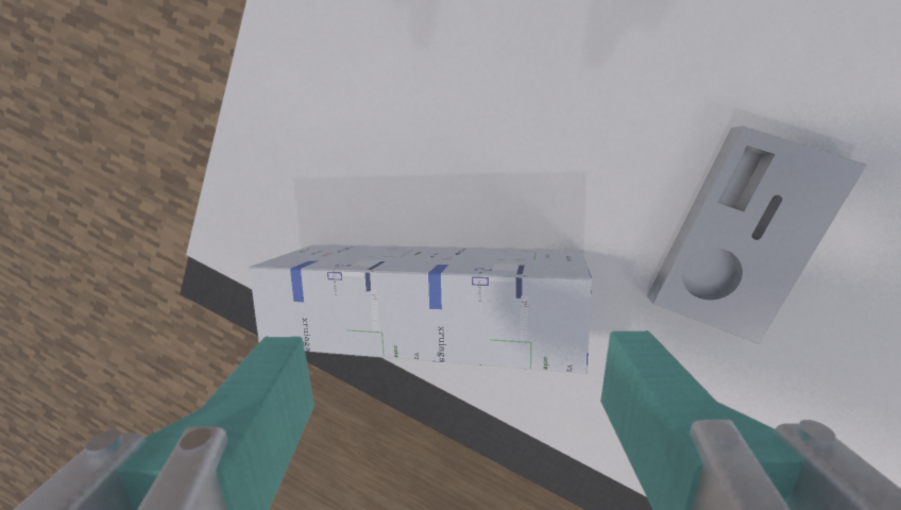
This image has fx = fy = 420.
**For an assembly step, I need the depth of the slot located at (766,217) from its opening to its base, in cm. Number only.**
0.9

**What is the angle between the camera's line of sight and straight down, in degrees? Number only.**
18

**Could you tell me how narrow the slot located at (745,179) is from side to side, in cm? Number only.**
1.3

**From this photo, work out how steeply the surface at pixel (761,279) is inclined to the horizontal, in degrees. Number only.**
0

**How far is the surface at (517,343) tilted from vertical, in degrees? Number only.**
90

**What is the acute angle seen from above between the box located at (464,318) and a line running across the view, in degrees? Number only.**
2

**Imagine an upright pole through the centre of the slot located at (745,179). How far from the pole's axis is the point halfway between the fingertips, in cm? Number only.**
12.4

